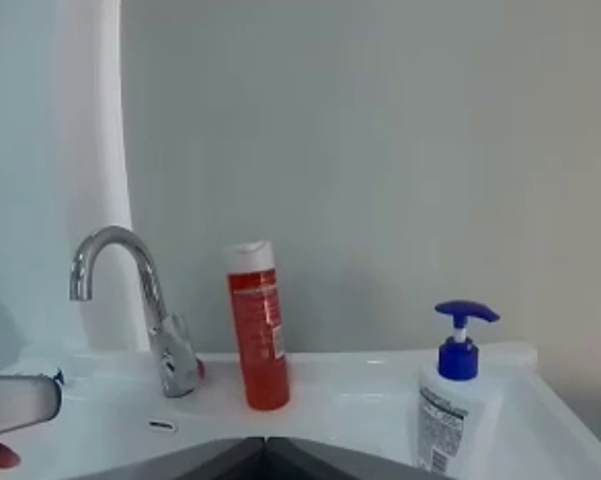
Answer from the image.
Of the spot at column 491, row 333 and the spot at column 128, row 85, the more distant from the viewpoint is the spot at column 128, row 85.
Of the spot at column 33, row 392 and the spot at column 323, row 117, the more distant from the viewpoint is the spot at column 323, row 117.
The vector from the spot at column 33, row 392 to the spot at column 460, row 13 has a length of 29.1 in.
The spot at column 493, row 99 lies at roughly 18.7 in from the camera.
